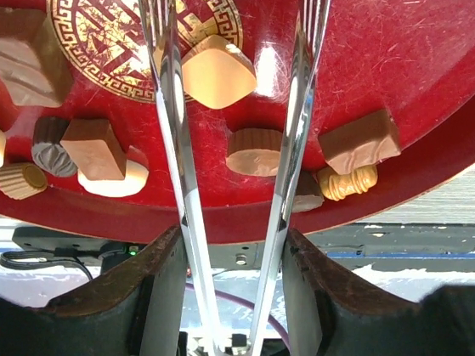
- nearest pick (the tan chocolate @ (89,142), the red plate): red plate
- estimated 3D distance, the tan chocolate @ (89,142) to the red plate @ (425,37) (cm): 14.6
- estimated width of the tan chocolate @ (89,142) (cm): 2.6
